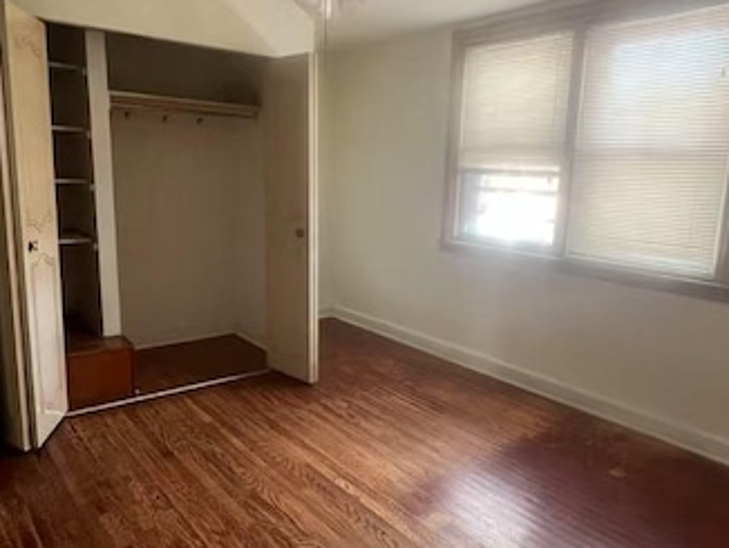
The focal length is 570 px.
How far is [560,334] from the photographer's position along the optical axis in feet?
11.5

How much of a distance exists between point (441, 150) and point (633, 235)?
64.0 inches

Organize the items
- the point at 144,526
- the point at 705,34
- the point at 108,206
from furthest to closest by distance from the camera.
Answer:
the point at 108,206, the point at 705,34, the point at 144,526

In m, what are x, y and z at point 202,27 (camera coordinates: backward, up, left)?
(-3.47, 1.47, 0.95)

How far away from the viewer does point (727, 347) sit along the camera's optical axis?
274 centimetres

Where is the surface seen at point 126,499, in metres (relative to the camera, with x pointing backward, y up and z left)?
(-2.46, -0.97, 1.00)

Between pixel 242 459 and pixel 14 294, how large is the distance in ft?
4.32

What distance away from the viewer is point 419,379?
3932 mm

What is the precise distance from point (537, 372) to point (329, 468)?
166 centimetres

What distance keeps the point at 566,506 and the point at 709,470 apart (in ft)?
2.88

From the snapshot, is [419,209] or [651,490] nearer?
[651,490]

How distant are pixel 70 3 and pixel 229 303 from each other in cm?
248

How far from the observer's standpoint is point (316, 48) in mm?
4100

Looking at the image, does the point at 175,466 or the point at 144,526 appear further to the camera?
the point at 175,466

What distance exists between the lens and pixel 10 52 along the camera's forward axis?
8.47ft

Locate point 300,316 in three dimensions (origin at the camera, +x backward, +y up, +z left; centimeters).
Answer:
(-375, -28, 40)

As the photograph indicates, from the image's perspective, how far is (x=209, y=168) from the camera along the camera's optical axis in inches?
179

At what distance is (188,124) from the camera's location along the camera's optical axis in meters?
4.39

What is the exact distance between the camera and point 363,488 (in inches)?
100

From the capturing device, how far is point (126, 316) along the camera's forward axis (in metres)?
4.45

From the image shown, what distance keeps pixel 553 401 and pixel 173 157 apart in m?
3.24

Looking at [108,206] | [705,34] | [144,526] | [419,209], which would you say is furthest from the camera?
[419,209]

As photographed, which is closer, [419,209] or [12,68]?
[12,68]
